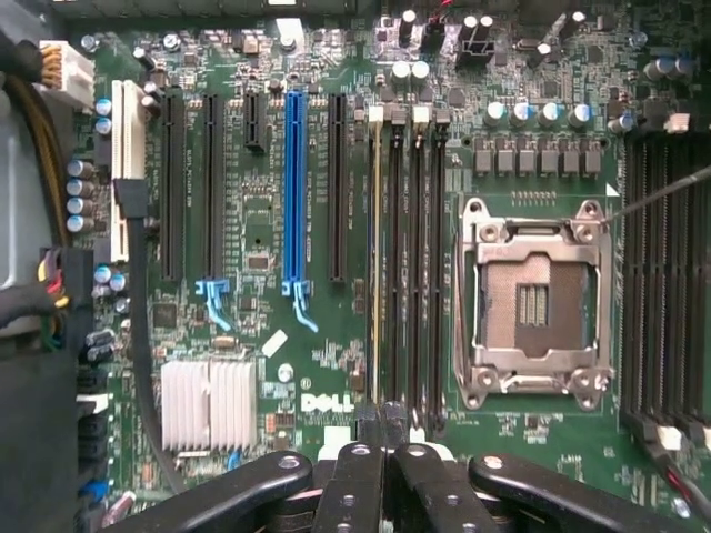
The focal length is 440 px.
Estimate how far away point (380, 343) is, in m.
0.21
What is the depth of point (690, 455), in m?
0.21
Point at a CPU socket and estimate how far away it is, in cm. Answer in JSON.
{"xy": [541, 280], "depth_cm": 21.1}
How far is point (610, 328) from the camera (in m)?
0.21
